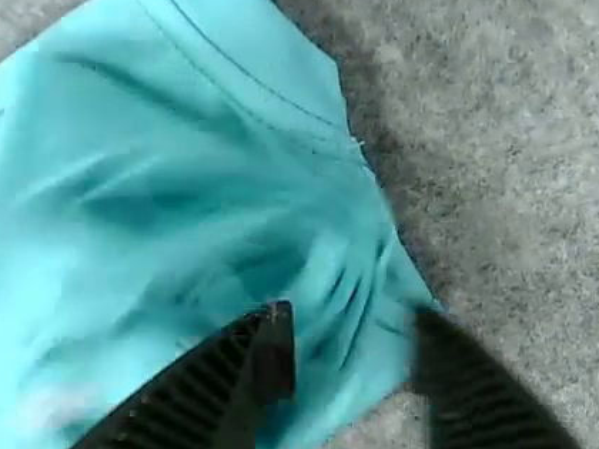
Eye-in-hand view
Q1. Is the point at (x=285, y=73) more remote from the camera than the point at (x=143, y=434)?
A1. yes

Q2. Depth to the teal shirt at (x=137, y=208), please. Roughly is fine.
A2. 15 cm

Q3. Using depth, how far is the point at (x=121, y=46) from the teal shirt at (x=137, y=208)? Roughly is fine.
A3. 4 cm

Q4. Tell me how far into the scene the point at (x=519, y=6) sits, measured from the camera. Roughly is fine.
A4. 18 cm

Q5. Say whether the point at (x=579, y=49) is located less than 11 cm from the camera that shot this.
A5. no

